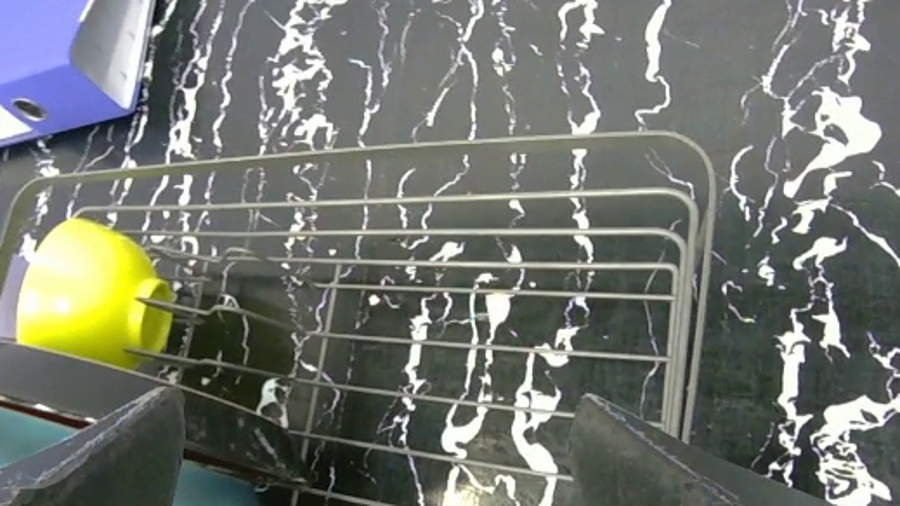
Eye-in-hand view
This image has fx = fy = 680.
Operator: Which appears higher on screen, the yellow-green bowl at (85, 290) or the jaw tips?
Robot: The yellow-green bowl at (85, 290)
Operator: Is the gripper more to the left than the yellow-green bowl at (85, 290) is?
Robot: Nope
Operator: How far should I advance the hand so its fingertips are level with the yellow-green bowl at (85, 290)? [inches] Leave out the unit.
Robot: 7.2
